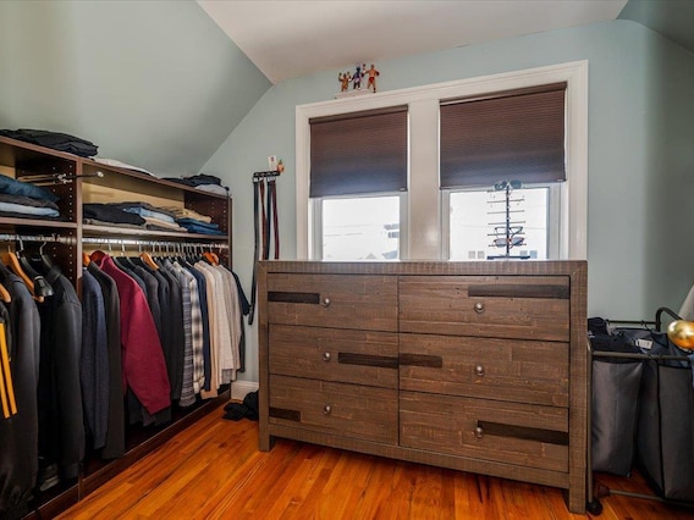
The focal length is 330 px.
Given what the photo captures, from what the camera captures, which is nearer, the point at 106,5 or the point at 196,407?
the point at 106,5

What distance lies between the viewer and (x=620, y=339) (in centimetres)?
157

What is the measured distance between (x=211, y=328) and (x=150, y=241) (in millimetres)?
716

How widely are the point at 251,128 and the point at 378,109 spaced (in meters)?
0.97

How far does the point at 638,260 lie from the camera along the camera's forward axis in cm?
178

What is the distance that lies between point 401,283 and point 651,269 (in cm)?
141

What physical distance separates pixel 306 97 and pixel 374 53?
1.83 feet

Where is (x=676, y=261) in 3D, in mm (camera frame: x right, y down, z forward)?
(1733, 10, 1720)

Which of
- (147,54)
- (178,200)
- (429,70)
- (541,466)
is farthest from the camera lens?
(178,200)

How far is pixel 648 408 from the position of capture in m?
1.45

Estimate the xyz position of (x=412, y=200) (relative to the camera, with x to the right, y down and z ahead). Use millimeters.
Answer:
(425, -383, 2155)

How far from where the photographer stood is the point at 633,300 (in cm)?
180

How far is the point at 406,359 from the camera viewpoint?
153cm

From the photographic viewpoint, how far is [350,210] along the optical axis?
2410mm

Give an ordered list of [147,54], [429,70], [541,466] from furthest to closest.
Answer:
[429,70]
[147,54]
[541,466]

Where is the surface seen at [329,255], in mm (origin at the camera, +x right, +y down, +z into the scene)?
(-128, -31, 2468)

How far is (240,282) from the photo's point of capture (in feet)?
8.30

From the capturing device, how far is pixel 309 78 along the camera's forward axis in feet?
7.78

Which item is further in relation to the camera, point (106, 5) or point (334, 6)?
point (334, 6)

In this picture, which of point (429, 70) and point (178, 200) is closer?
point (429, 70)

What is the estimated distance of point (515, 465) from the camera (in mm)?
1382

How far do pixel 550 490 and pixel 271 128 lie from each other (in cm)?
266

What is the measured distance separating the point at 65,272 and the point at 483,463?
2.00 metres
